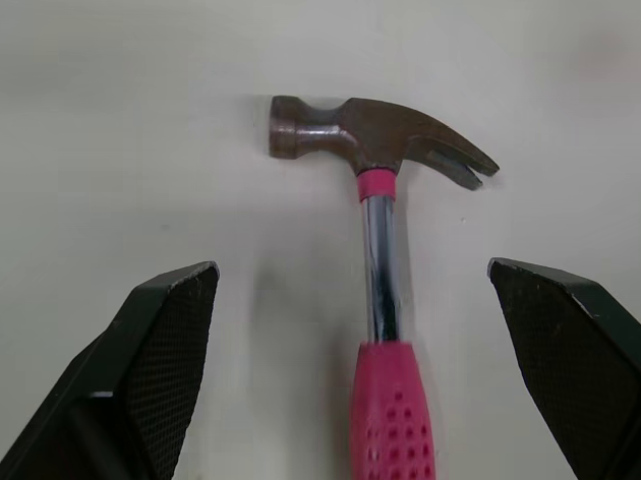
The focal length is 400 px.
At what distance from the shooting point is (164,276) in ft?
0.28

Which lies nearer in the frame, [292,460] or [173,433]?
[173,433]

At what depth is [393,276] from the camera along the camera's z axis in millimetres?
120

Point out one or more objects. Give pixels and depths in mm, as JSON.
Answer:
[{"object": "pink grip", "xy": [392, 409], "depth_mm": 105}]

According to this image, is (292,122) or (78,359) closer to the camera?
(78,359)

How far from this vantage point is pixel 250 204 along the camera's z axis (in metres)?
0.13

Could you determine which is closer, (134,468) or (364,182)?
(134,468)

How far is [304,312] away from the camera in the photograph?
0.12 m

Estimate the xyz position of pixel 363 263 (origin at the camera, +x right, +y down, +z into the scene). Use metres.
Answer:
(0.013, 0.008, 0.126)

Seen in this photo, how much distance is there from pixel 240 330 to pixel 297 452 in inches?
1.45

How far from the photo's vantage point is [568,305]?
71 mm

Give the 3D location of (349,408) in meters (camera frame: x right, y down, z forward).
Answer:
(0.008, 0.047, 0.111)

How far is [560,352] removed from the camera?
0.239 ft

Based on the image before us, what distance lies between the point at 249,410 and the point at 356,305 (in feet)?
0.14

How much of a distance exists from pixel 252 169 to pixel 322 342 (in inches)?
2.40

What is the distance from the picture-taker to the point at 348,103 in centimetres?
13.5

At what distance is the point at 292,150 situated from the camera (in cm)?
13.4

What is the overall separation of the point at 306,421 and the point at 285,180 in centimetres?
7.5
